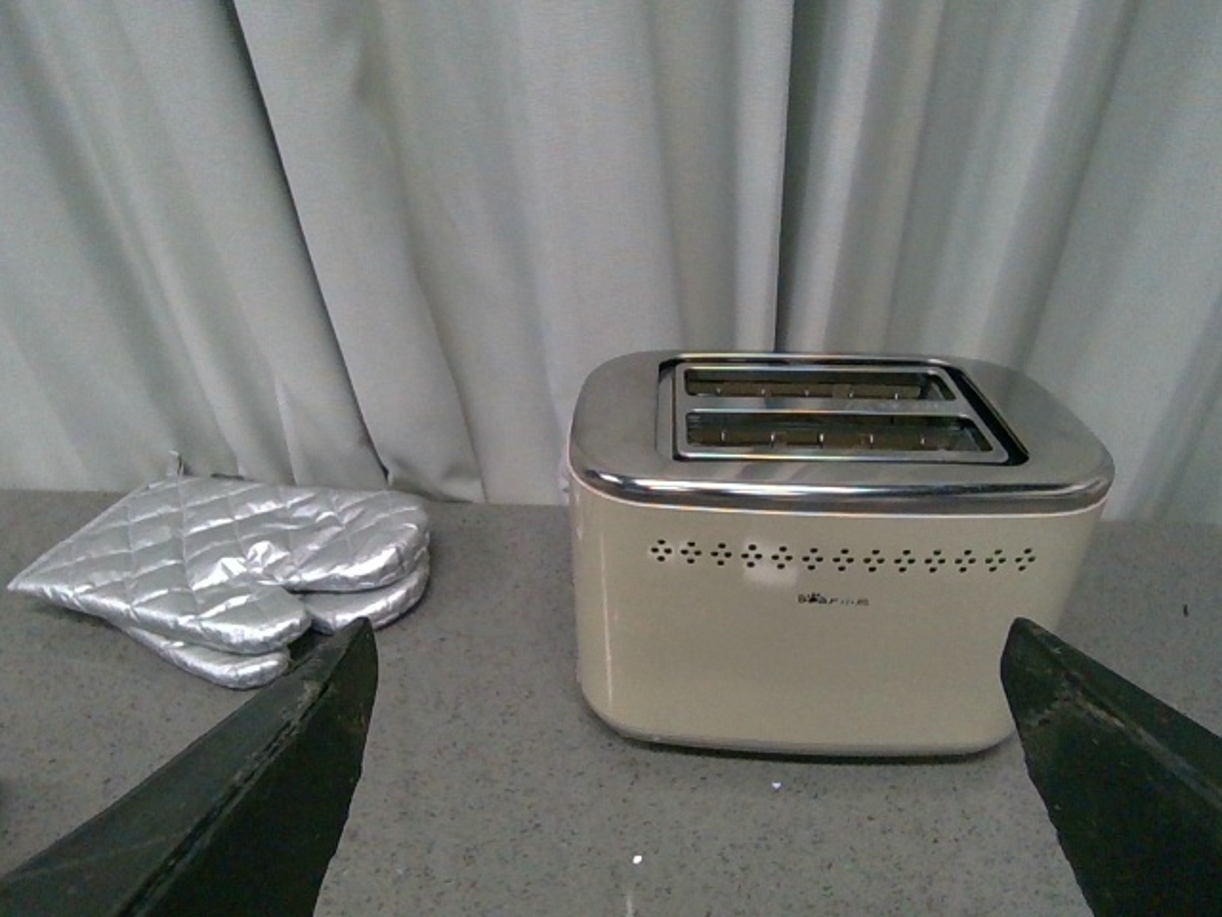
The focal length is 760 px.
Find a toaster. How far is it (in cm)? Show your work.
Position in the image: (841, 610)
Edges: (574, 548), (1082, 562)
Apparent size = sqrt((1082 - 574)^2 + (562 - 548)^2) = 508 px
Actual size ≈ 22.7 cm
Depth = focal length * actual size / apparent size = 760 * 22.7 / 508 = 34.0 cm
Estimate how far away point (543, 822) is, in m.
0.380
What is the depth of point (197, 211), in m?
0.529
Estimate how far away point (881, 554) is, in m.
0.327
